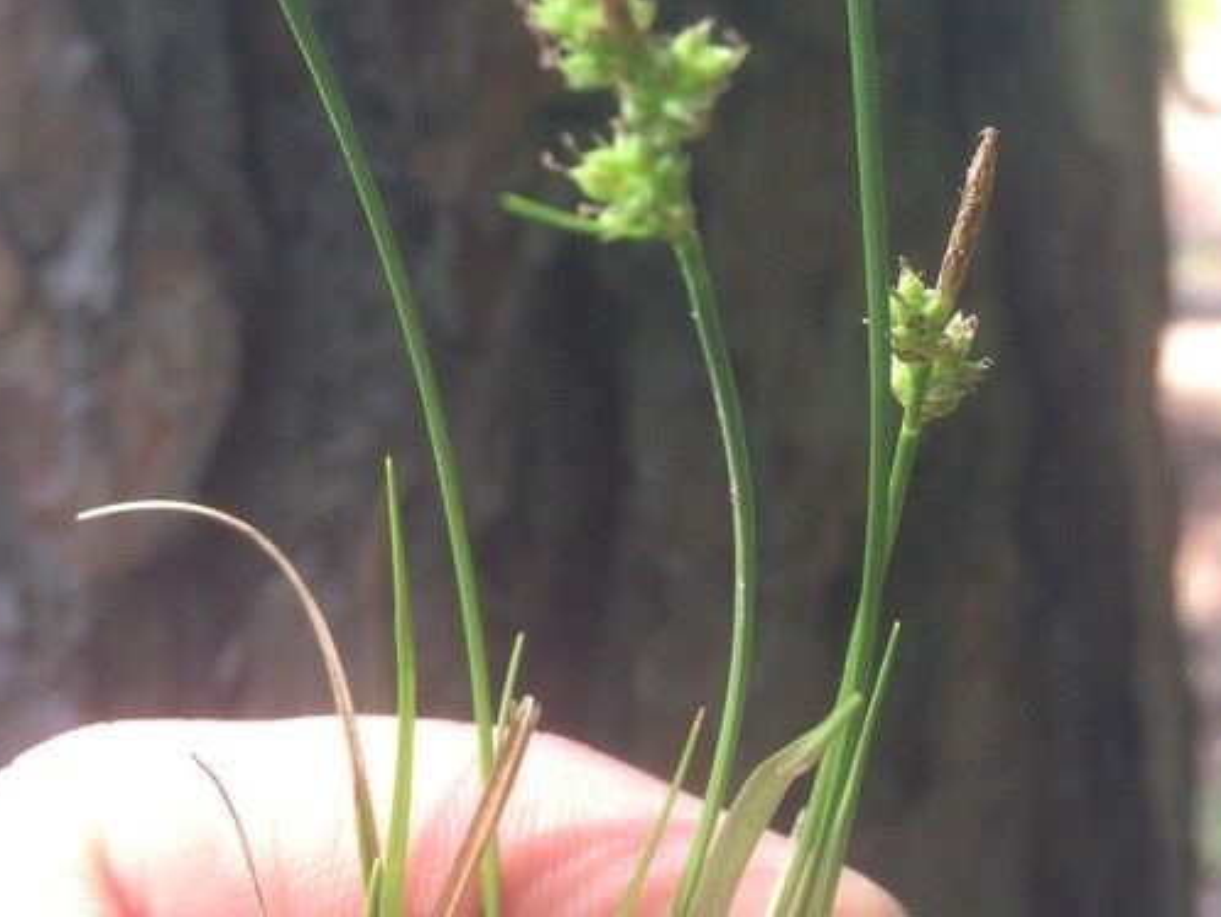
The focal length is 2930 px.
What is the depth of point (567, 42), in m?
0.139
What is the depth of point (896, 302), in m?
0.161
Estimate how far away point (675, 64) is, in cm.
14.0
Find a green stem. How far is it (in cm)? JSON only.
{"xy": [866, 190], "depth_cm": 15.9}
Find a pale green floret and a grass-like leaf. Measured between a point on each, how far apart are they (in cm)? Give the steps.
Pale green floret: pixel (638, 87), depth ≈ 13.9 cm
Grass-like leaf: pixel (322, 646), depth ≈ 18.8 cm
Offset in the image plane ≈ 4.0 cm
Depth offset = 18.8 - 13.9 = 4.9 cm
Distance = sqrt(offset in the image plane^2 + depth offset^2) = sqrt(4.0^2 + 4.9^2) = 6.3 cm
